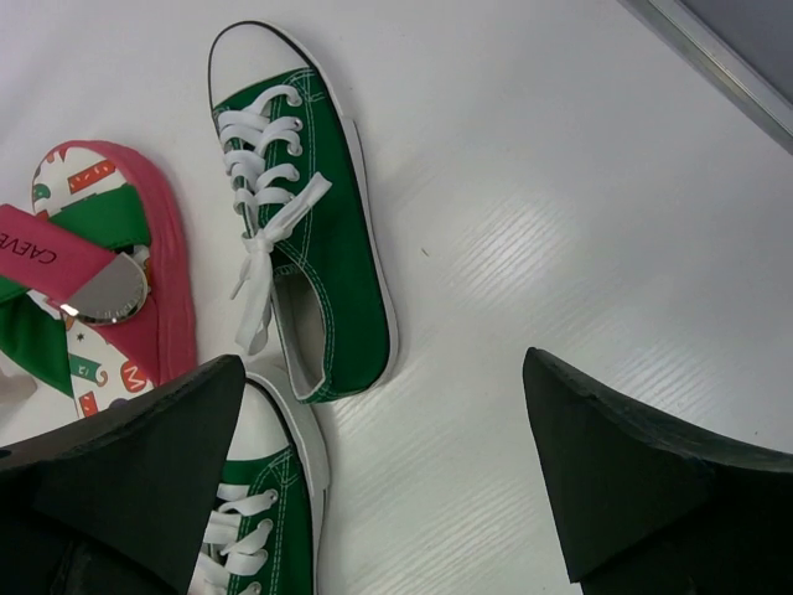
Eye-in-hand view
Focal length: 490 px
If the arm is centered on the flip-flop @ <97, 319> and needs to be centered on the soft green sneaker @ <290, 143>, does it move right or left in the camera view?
right
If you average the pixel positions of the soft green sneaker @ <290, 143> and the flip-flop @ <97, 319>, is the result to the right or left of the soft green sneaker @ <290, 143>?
left
